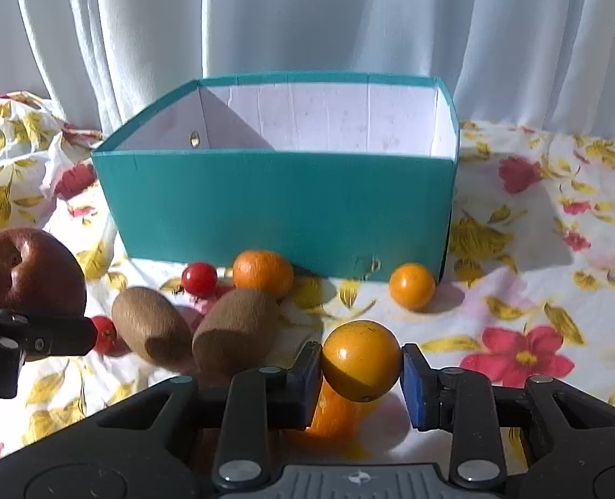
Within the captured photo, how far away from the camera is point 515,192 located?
394 mm

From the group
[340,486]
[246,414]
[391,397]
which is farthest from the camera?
[391,397]

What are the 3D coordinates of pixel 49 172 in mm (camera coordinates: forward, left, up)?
(464, 356, 105)

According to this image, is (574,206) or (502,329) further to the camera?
(574,206)

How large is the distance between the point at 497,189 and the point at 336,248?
0.722 ft

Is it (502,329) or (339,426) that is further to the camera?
(502,329)

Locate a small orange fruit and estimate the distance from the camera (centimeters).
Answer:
(411, 287), 27.0 centimeters

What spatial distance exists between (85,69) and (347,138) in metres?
0.42

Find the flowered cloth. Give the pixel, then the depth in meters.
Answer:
(599,302), 0.263 meters

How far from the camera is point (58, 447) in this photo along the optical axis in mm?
56

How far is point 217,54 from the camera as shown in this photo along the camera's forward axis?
47.3 centimetres

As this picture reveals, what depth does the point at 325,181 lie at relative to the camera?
0.26 m

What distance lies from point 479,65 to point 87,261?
20.74 inches

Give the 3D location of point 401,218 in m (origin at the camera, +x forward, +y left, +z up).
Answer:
(0.266, -0.062, 0.021)

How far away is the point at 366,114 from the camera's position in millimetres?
429

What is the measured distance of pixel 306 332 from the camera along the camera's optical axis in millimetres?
277

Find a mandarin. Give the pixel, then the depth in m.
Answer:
(263,273), 0.279 m

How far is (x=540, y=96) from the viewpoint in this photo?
489 millimetres

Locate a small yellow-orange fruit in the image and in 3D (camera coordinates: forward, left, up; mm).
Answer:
(361, 360), at (118, -16, -34)

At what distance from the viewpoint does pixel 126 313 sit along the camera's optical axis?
10.24 inches

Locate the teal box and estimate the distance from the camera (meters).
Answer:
[279,210], 0.282 meters

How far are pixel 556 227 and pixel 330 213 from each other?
0.23m
